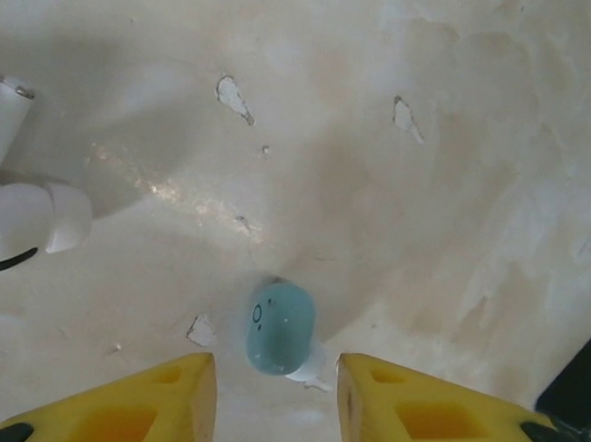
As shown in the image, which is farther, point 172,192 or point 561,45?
point 561,45

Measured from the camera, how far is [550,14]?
15.3 cm

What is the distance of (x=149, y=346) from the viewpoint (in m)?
0.102

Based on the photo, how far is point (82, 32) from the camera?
0.271 feet

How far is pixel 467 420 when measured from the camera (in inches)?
2.75

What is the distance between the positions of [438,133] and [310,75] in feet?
0.155

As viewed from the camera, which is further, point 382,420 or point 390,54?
point 390,54

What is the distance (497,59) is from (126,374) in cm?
13.8

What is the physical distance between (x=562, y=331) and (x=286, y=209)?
0.147 m

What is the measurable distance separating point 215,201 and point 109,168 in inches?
0.95

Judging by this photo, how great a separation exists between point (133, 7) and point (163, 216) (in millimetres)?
42

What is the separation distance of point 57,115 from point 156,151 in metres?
0.020

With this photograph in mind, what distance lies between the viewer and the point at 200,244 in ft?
0.339

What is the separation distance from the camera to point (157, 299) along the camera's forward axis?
10.1 centimetres

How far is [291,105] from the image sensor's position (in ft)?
0.357

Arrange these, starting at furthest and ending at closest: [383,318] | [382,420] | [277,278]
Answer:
[383,318] > [277,278] > [382,420]

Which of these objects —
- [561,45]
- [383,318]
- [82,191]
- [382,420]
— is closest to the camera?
[382,420]

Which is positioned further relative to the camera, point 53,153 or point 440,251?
point 440,251

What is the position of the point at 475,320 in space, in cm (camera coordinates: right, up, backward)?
(6.2, -3.4, -16.3)

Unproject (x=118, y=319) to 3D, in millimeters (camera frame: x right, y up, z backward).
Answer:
(-38, -21, -97)

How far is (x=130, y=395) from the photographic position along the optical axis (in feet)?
0.238

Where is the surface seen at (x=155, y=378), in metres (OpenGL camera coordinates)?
(-0.024, -0.027, -0.079)

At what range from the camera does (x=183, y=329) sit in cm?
10.5
